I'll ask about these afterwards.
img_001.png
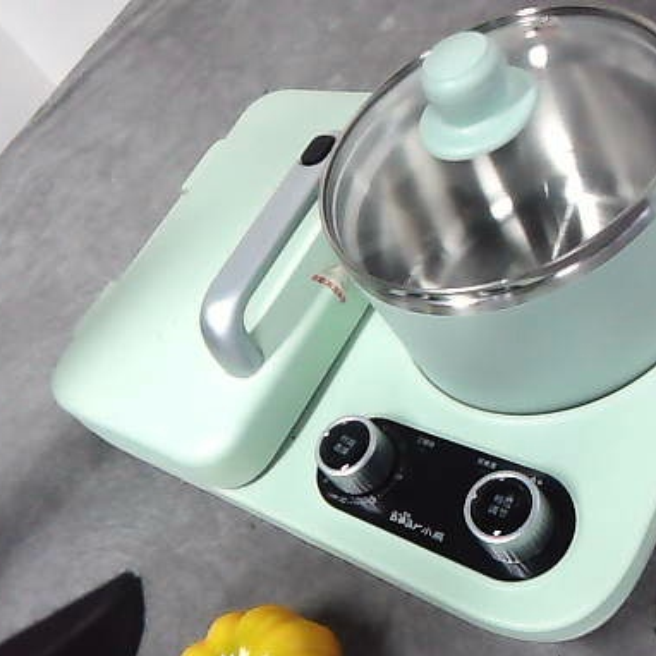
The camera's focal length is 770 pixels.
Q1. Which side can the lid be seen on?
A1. right

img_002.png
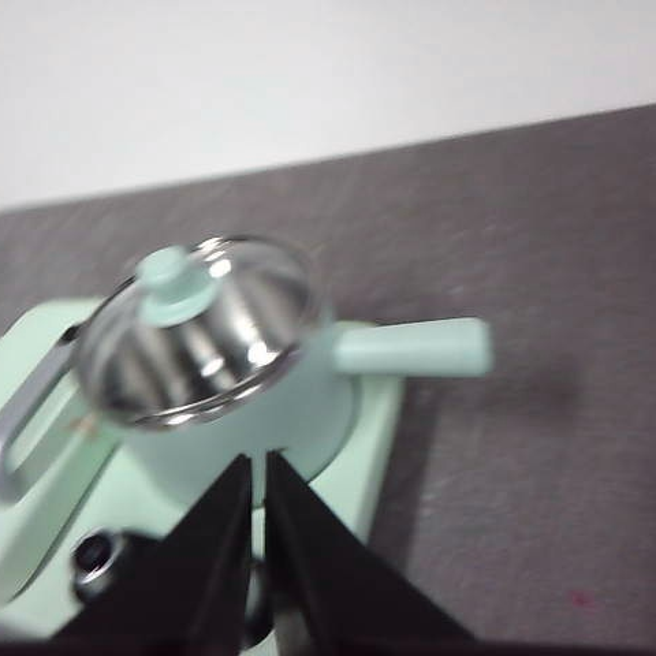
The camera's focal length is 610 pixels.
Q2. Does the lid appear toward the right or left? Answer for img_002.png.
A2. left

